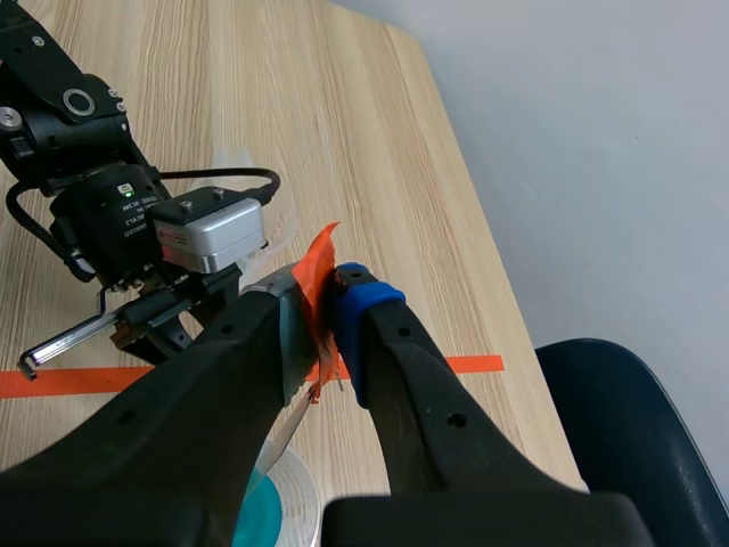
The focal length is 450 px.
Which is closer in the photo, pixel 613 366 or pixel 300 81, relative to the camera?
pixel 613 366

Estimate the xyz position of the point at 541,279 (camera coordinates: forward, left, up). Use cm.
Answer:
(115.5, -44.2, -2.3)

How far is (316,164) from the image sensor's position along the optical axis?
571 millimetres

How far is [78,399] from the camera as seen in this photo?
1.094ft

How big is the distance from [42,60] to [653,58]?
859 millimetres

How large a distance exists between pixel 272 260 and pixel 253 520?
9.58 inches

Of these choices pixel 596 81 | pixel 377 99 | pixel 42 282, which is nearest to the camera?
pixel 42 282

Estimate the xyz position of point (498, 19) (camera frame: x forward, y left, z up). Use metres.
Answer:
(0.789, -0.227, 0.448)

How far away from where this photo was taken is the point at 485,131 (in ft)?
3.086

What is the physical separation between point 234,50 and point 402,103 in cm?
27.0

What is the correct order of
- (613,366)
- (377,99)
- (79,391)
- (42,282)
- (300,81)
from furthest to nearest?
(377,99) → (300,81) → (613,366) → (42,282) → (79,391)

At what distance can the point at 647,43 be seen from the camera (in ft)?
2.384

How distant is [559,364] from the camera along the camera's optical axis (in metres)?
0.588

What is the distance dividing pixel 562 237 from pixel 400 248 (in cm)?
63.4

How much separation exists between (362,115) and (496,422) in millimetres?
460

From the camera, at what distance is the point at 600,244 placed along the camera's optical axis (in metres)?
1.016

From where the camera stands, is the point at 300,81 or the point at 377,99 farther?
the point at 377,99

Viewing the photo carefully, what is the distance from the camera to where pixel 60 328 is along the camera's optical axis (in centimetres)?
35.1

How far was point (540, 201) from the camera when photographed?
1001 mm

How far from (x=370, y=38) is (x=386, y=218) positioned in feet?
1.310

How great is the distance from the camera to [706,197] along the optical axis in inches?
33.58

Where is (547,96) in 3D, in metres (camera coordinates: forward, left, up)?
(0.846, -0.336, 0.334)

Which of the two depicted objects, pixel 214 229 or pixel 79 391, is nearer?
pixel 214 229
